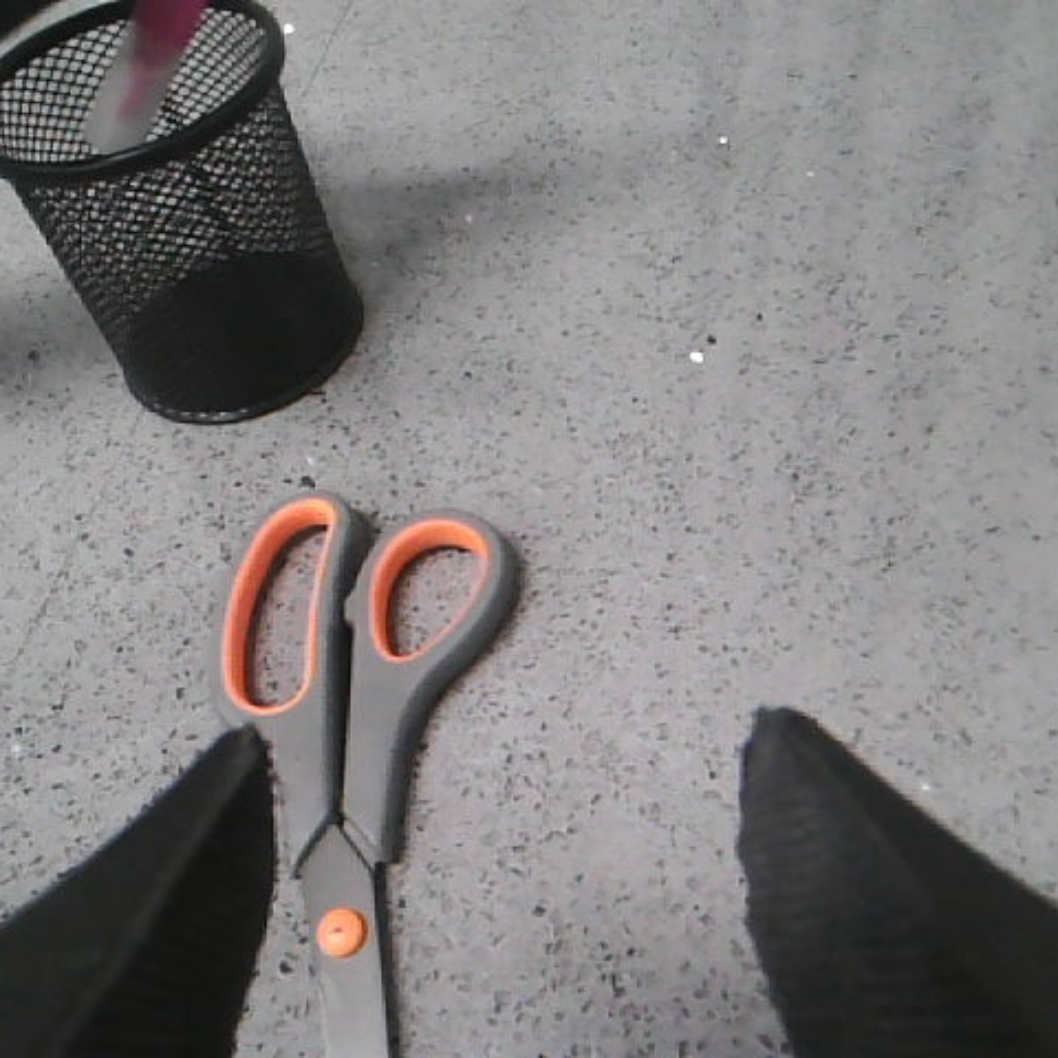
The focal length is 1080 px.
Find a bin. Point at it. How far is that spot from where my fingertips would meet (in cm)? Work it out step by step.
Where the fingertips would meet: pixel (521, 799), depth: about 11.7 cm
Bin: pixel (179, 221), depth: about 29.2 cm
Ahead = object depth - fingertip depth = 29.2 - 11.7 = 17.5 cm
Right of the fingertips: about -9.1 cm
Down from the fingertips: about -10.8 cm
Straight-line distance = sqrt(ahead^2 + right^2 + down^2) = sqrt(17.5^2 + (-9.1)^2 + (-10.8)^2) = 22.5 cm
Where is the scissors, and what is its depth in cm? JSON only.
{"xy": [347, 664], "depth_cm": 27.1}
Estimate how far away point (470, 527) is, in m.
0.284
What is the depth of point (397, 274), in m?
0.377
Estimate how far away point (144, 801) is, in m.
0.264
